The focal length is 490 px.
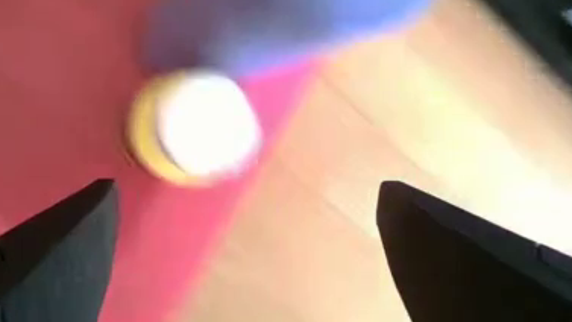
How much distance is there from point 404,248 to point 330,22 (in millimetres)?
46

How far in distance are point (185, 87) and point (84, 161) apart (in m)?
0.10

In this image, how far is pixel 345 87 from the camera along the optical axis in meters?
0.26

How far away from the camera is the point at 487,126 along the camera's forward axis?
29.8cm

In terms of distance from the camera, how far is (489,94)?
0.30m

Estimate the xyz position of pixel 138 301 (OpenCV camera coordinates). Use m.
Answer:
(-0.066, 0.063, 0.219)

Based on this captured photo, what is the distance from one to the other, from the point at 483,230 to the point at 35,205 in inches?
7.01

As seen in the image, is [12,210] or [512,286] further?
[12,210]

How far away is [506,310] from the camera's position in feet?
0.25

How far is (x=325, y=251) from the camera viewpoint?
0.26 m

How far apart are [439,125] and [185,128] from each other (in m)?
0.19

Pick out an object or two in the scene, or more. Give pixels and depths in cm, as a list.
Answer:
- yellow bottle (190, 128): 12.4 cm

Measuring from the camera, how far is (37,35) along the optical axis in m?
0.20

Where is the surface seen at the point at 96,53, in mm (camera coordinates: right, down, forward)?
(-84, -47, 207)

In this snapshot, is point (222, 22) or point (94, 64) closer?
point (222, 22)

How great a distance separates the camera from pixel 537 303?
2.75 inches

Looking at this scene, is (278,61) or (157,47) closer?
(278,61)

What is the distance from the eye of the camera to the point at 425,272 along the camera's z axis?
0.09 meters
